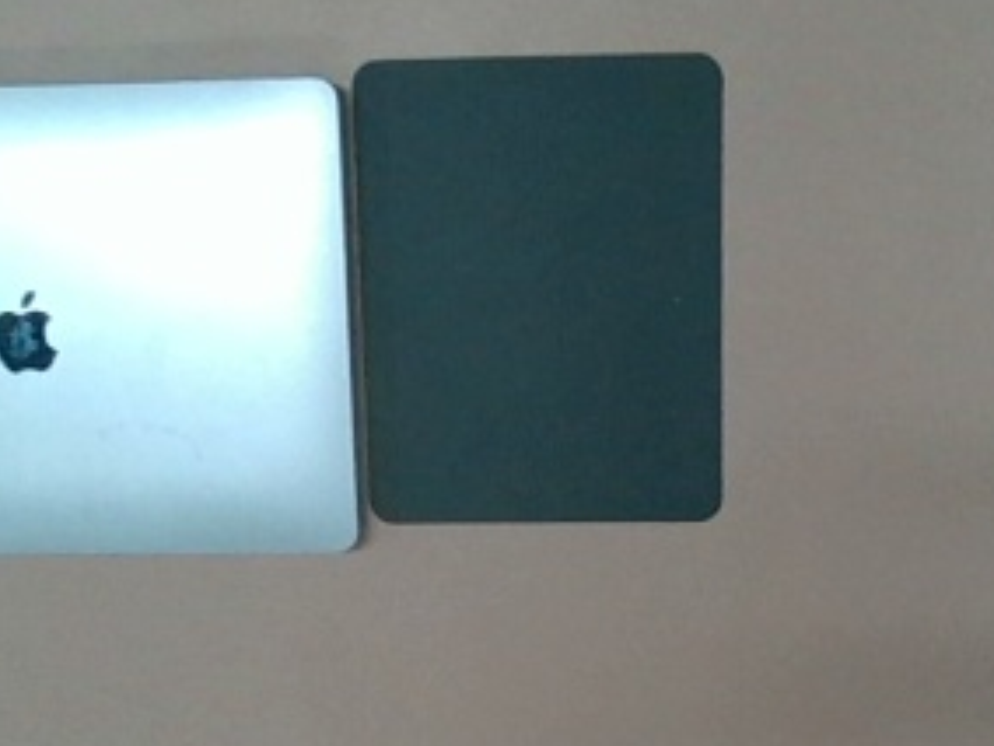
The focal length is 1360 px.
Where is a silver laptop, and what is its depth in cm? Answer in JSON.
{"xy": [19, 320], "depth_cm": 61.7}
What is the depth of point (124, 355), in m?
0.618
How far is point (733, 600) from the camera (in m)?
0.638
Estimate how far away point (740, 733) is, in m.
0.649
